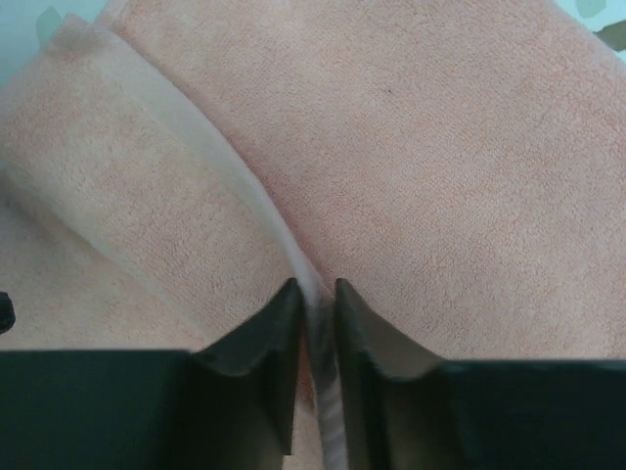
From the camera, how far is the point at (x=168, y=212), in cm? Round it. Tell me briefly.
The estimated depth of the point at (x=168, y=212) from the camera is 16 centimetres.
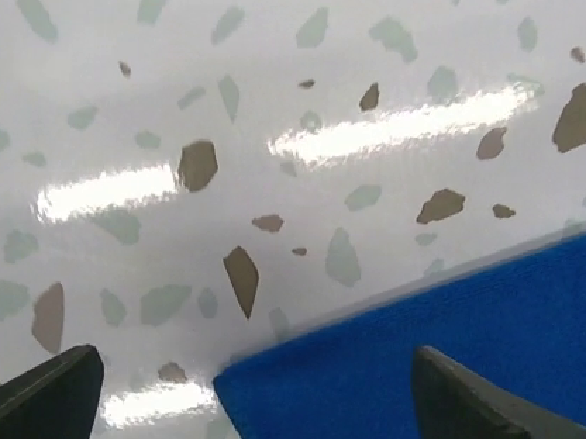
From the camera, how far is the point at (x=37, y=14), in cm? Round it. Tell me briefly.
The estimated depth of the point at (x=37, y=14) from the camera is 20 centimetres.
